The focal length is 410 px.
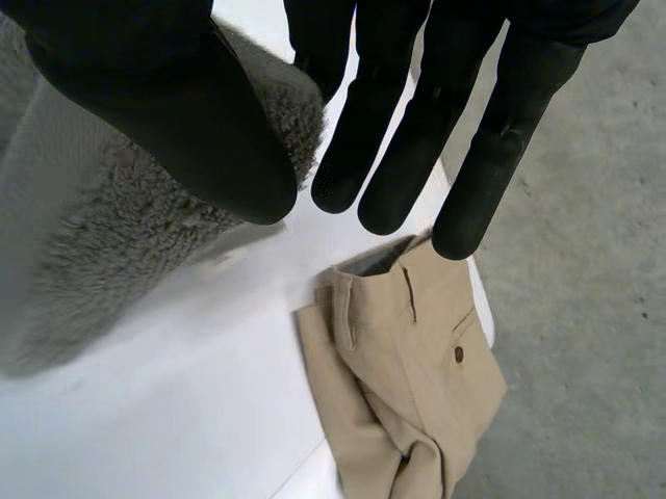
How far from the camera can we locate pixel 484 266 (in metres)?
0.688

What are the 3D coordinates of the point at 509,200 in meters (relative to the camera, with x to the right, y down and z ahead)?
(0.280, -0.072, 0.635)

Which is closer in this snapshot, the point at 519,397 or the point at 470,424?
the point at 470,424

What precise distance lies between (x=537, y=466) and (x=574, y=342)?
0.876 feet

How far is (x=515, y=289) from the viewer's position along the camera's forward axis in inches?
26.33

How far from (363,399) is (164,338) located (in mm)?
166

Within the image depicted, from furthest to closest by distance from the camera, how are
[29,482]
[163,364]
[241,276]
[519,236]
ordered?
[519,236] > [241,276] > [163,364] > [29,482]

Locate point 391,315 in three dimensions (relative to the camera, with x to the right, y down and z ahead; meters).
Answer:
(0.045, 0.050, 0.296)

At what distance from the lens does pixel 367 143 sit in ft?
0.441

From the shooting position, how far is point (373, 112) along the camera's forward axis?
13.3cm

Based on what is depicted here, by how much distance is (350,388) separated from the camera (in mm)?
323

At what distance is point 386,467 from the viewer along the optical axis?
31.6 centimetres

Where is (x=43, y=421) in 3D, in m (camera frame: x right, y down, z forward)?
(-0.136, 0.084, 0.193)

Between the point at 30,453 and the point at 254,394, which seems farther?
the point at 254,394

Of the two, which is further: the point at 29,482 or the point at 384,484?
the point at 384,484

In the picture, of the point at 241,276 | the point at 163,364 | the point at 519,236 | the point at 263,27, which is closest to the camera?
the point at 163,364

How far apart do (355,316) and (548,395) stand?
0.567m

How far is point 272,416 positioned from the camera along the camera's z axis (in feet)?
0.964

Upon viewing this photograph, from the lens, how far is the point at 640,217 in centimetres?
54.6

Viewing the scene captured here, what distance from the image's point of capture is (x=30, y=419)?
190 mm

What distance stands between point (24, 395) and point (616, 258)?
67.3cm

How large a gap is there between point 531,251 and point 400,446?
446 mm

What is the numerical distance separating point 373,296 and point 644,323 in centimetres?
51.6
